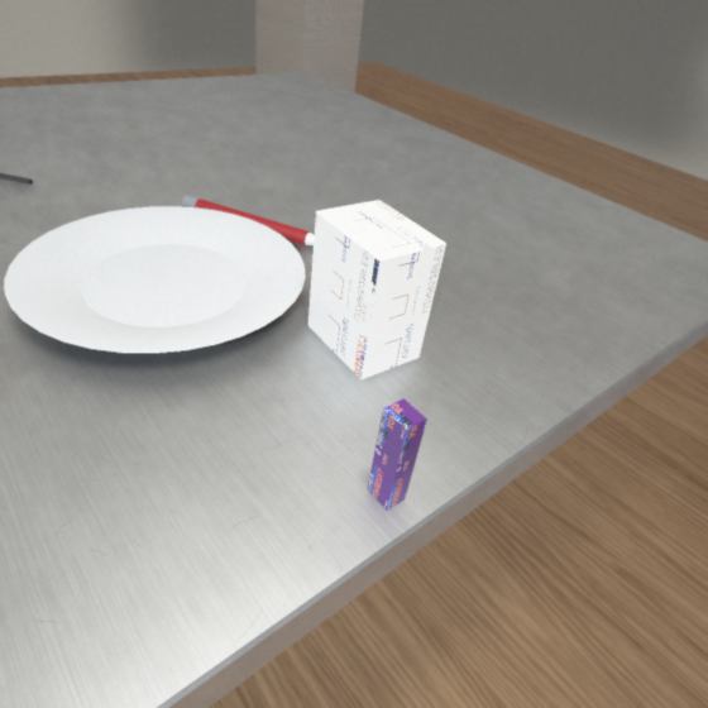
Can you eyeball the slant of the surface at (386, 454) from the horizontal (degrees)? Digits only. 90
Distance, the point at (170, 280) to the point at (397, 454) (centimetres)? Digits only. 24.6
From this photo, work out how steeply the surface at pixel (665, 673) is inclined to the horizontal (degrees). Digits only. 0
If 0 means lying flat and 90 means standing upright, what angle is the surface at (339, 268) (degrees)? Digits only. 90
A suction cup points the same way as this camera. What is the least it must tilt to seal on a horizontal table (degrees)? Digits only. 52
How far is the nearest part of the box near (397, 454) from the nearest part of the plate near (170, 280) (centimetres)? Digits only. 12.6
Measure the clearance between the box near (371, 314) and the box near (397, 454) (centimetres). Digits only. 7.8
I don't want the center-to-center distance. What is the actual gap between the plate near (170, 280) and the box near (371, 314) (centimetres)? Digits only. 1.2
